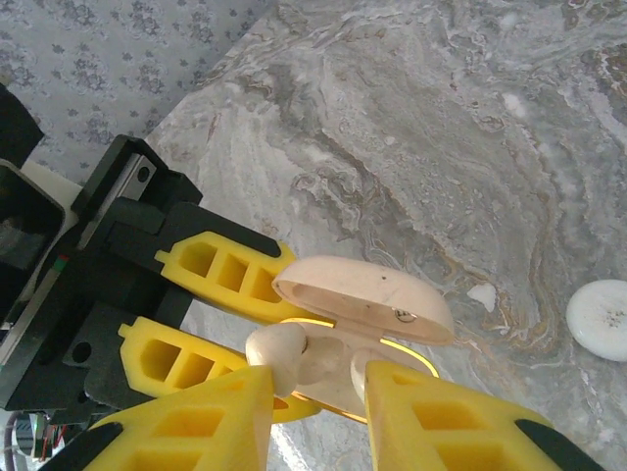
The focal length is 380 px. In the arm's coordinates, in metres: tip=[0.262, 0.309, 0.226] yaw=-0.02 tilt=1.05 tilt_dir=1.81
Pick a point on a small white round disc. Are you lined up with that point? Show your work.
Small white round disc: at (599, 319)
Spot straight below the gripper: (338, 388)
Offset right in the image ≈ 0.104 m
Offset up in the image ≈ 0.056 m
Image right, in the arm's axes = (cos(yaw), sin(yaw)) = (cos(-0.02), sin(-0.02)) = (1.000, -0.020)
Image up, in the arm's axes = (-sin(yaw), cos(yaw)) = (0.020, 1.000)
Move = offset right × image right + offset up × image up = 0.104 × (1.000, -0.020) + 0.056 × (0.020, 1.000) = (0.105, 0.054) m
Target = tip + move = (0.262, 0.309) + (0.105, 0.054) = (0.367, 0.363) m
Distance to move = √(0.105² + 0.054²) = 0.118 m
Lined up (within 0.02 m)? 0.118 ≥ 0.02, so no
